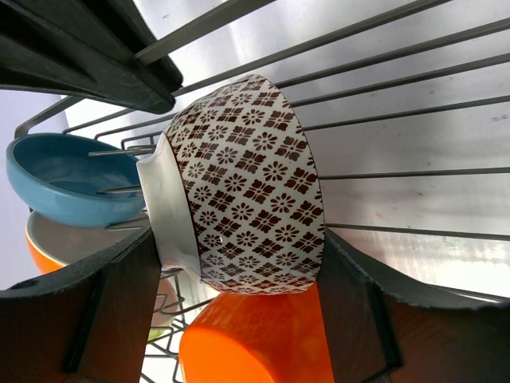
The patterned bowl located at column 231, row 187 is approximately 7cm in width.
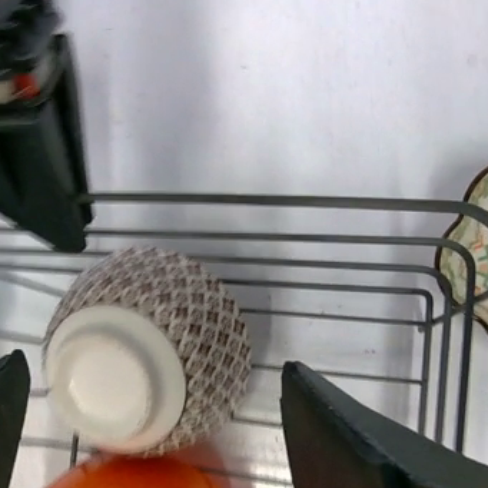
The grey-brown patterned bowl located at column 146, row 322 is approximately 10cm in width.
